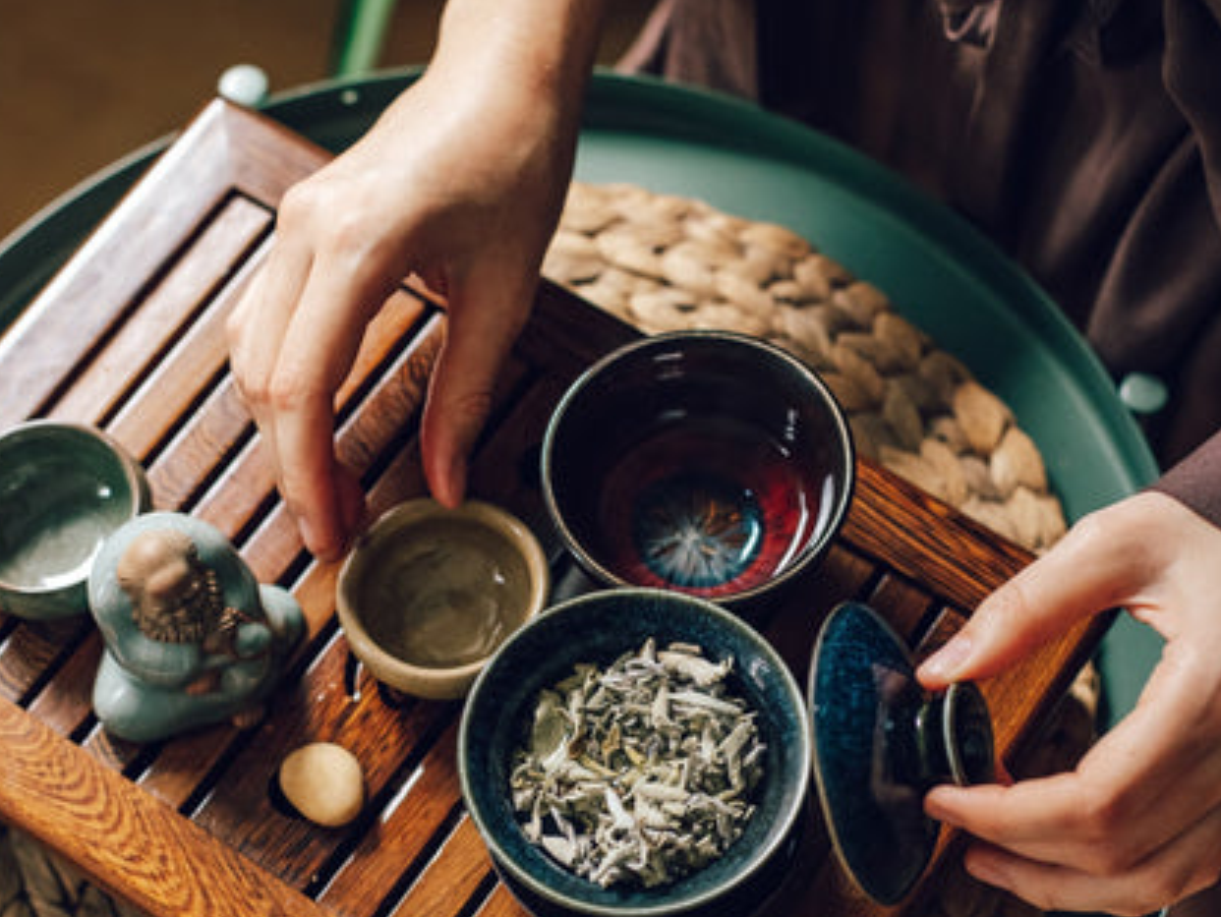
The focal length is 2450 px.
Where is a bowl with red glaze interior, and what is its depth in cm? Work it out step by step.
Pixel: (697, 467)
Edges: (541, 467), (853, 467)
Apparent span = 853 - 541 = 312 px
True span ≈ 9.3 cm
Depth = focal length · true span / apparent span = 2450 · 9.3 / 312 = 73.0 cm
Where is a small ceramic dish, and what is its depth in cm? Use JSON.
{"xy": [514, 732], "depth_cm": 67.3}
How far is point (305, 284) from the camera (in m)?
0.710
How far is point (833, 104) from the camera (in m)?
0.900
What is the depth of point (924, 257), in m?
0.854
